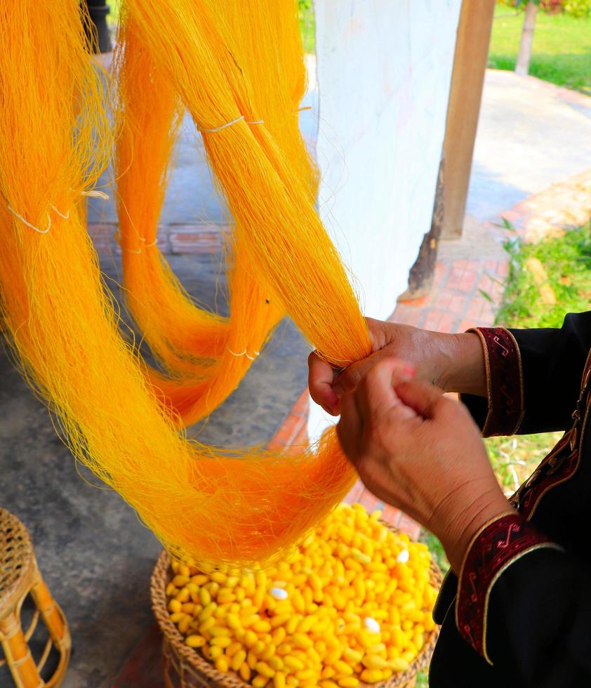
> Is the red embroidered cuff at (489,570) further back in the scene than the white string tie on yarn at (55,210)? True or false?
False.
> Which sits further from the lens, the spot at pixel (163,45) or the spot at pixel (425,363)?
The spot at pixel (425,363).
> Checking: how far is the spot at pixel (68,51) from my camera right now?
1072 mm.
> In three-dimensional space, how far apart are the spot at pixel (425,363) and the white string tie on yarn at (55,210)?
433 mm.
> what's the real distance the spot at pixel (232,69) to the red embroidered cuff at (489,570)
532 mm.
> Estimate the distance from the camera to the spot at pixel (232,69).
995 mm.
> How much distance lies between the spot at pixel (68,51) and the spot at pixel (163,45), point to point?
179 mm.
